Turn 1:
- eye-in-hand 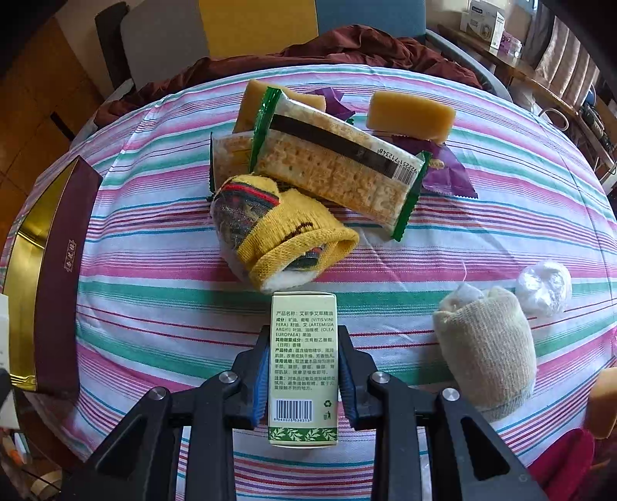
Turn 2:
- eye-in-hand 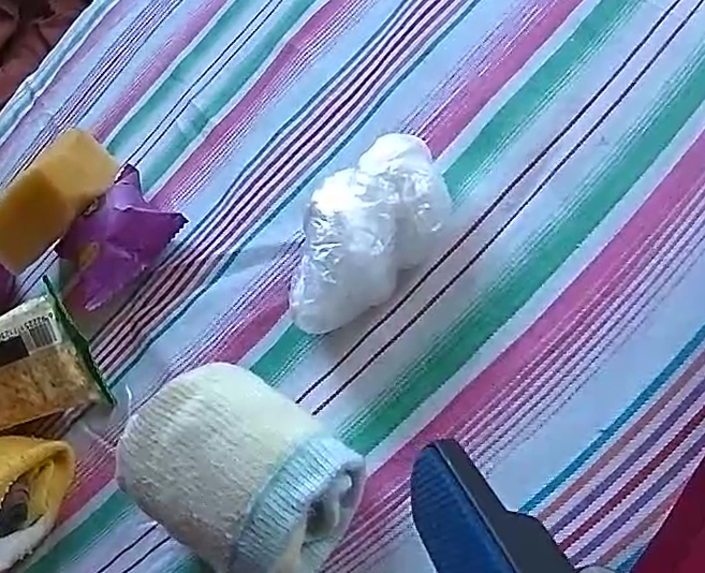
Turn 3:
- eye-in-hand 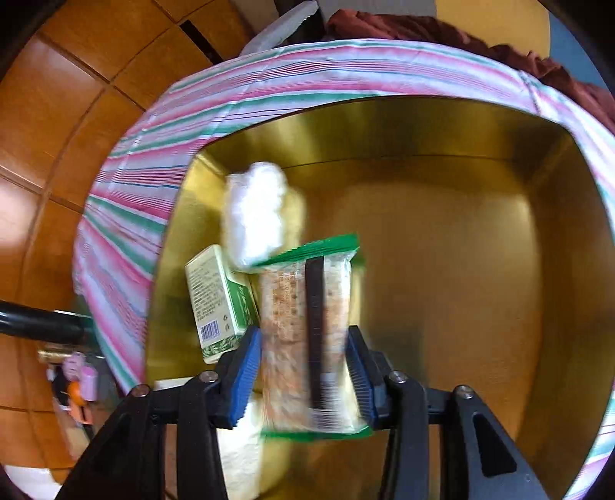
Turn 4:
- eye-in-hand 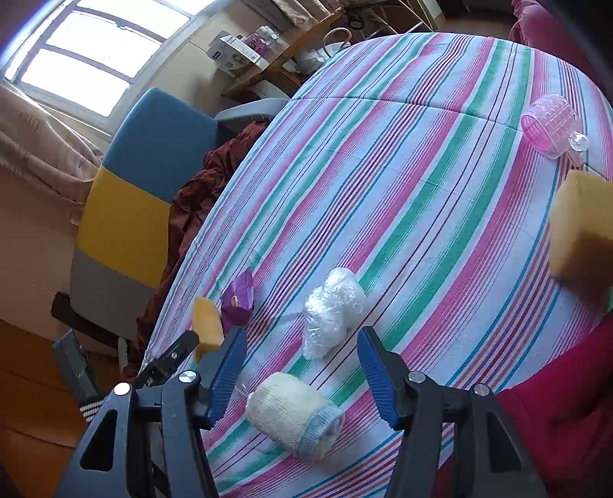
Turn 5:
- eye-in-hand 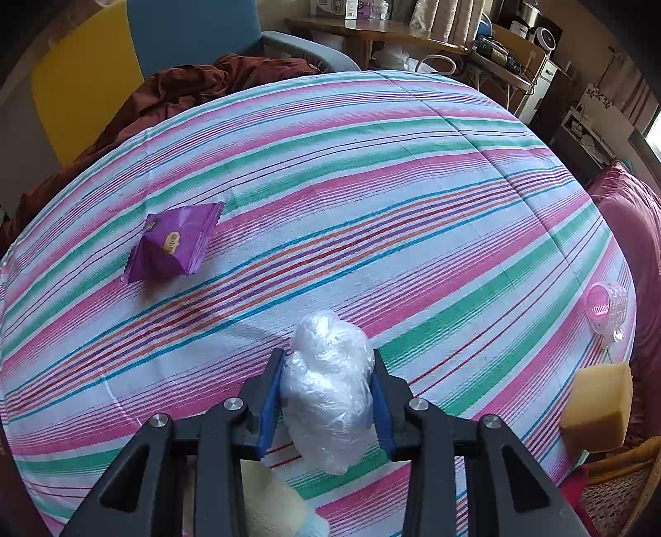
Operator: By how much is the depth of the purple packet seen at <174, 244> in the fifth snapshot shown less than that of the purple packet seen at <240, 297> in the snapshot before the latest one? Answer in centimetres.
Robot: 11.8
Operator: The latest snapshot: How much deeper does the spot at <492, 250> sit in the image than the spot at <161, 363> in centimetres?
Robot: 3.6
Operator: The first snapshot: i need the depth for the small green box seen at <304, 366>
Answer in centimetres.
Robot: 9.7
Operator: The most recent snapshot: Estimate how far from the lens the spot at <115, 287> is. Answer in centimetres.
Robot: 13.9
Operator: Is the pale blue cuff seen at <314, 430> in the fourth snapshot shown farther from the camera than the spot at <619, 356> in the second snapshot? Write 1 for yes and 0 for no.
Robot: 0
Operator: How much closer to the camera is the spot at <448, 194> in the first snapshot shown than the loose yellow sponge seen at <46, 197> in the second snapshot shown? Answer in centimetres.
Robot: 12.3
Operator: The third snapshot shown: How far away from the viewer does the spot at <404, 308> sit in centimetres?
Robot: 12.5
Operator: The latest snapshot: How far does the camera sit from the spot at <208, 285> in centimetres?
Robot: 14.2
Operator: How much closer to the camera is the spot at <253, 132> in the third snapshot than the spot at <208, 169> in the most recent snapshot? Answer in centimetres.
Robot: 4.2
